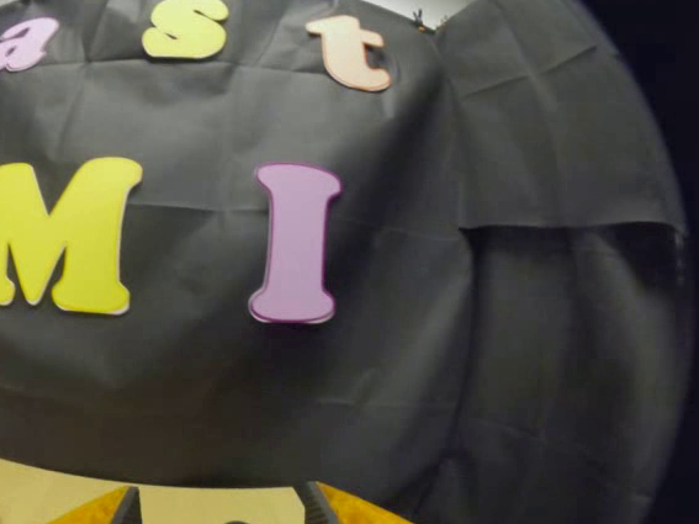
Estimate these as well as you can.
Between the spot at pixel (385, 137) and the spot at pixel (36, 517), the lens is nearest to the spot at pixel (36, 517).
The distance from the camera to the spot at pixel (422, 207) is 94.0 centimeters.
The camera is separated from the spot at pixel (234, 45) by 80.1 centimeters.
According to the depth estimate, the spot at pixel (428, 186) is 96.0 centimeters from the camera.
